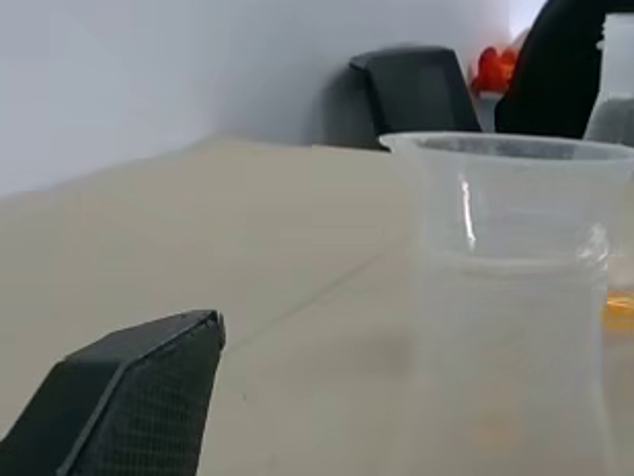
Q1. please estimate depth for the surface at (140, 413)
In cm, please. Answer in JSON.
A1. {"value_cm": 7.7}

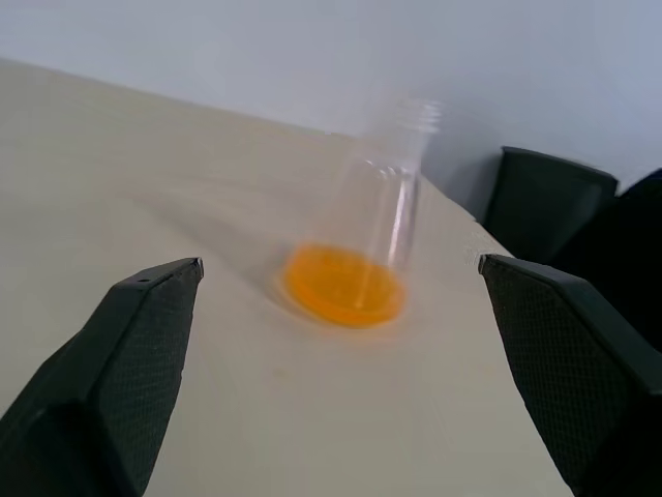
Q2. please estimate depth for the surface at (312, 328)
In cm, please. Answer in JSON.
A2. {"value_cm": 29.8}

